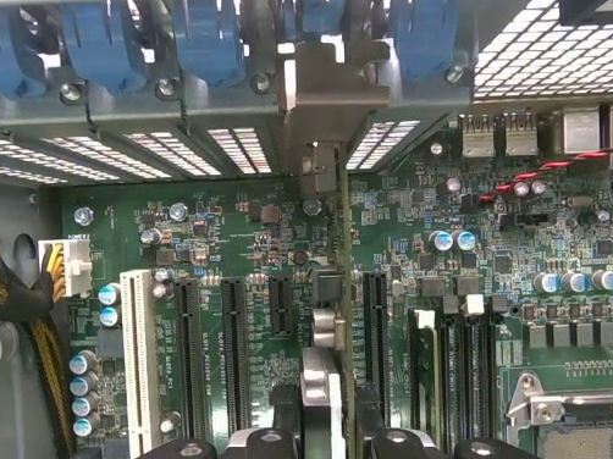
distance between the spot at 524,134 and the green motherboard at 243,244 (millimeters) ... 126
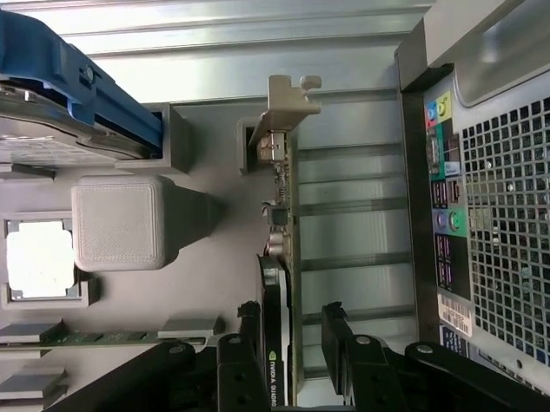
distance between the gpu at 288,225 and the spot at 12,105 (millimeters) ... 114
